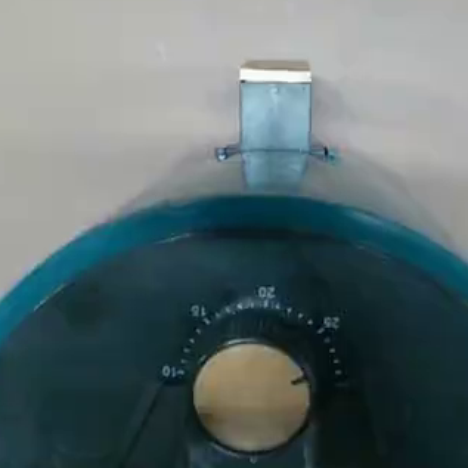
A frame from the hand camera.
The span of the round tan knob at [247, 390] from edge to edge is 30 millimetres.
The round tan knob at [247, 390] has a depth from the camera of 148 millimetres.
